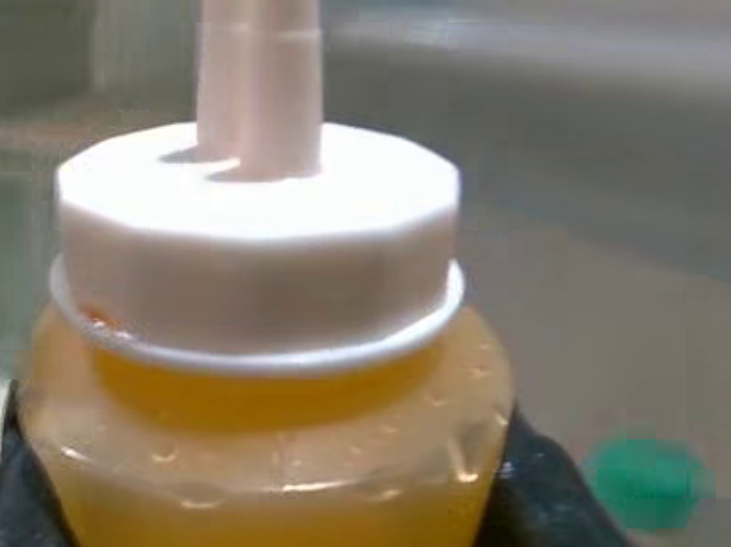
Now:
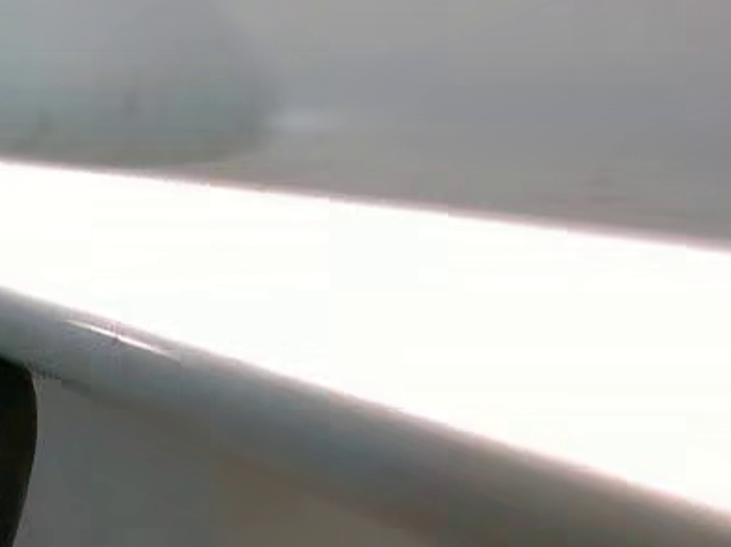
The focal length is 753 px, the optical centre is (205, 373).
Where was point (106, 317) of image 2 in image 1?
out of view
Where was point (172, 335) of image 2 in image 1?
out of view
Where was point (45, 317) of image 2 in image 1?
out of view
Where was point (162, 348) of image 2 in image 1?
out of view
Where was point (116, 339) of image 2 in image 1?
out of view
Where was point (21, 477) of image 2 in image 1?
on the gripper
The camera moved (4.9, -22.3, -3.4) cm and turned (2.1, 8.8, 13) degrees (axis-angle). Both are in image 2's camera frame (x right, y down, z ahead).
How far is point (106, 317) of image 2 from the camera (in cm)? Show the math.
In image 1: out of view, so can't triangulate
Depth by eye ≈ 7.3 cm
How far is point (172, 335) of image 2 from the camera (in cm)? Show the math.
In image 1: out of view, so can't triangulate
Depth by eye ≈ 6.9 cm
